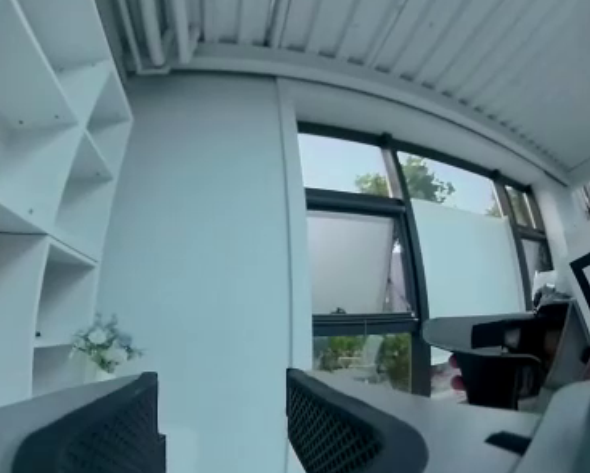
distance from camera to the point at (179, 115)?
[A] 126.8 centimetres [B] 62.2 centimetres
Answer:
A
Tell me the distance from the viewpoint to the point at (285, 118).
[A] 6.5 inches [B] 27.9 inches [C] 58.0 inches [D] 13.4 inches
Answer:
C
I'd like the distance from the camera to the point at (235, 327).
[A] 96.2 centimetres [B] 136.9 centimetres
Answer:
A
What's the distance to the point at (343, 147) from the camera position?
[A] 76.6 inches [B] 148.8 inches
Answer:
A
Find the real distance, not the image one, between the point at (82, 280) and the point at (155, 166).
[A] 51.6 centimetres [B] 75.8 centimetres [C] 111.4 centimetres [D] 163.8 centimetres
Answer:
B
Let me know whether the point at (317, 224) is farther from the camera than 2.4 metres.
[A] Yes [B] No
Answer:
B
